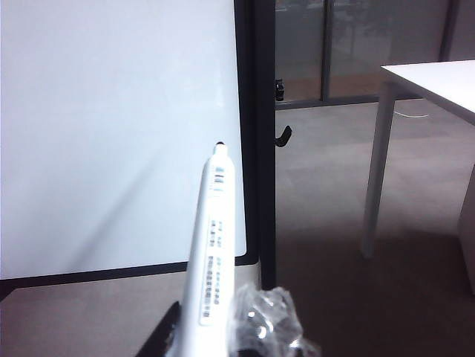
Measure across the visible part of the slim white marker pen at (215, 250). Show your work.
Real size ~ 1.4 cm
Edges: (191, 249), (234, 252)
Size in pixels = sqrt((234 - 191)**2 + (252 - 249)**2) = 43 px
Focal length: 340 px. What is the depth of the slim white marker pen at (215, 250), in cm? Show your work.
Distance from the camera = focal length * real size / size in pixels = 340 * 1.4 / 43 = 11.1 cm
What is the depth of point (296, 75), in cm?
295.2
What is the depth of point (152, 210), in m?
0.433
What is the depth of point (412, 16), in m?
2.763
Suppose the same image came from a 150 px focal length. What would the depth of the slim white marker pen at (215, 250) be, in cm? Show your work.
Distance from the camera = focal length * real size / size in pixels = 150 * 1.4 / 43 = 4.9 cm
